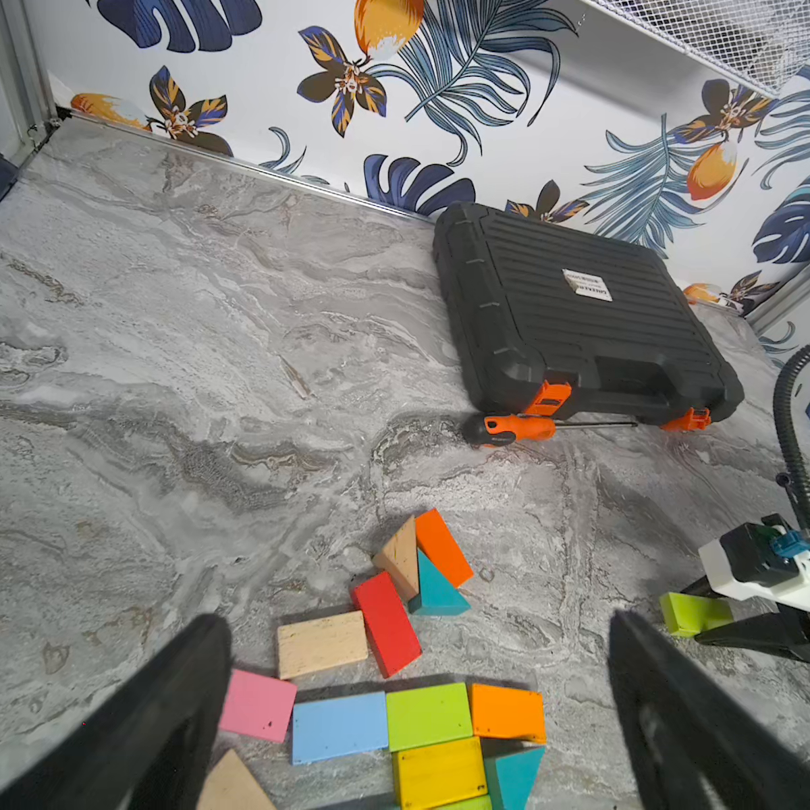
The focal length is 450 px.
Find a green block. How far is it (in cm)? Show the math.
Location: (428, 715)
Edges: (388, 722), (469, 711)
Size in the image = √((469 − 388)² + (722 − 711)²) = 82 px
Actual size ≈ 5.8 cm
Distance from the camera = focal length × actual size / size in the image = 450 × 5.8 / 82 = 31.8 cm
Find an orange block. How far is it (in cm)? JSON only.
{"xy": [438, 544], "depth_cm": 37.6}
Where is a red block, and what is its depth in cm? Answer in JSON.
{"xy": [393, 636], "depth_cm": 32.7}
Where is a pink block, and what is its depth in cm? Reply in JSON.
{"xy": [258, 698], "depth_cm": 27.9}
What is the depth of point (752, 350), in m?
0.82
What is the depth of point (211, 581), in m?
0.32
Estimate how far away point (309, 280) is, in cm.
51.7
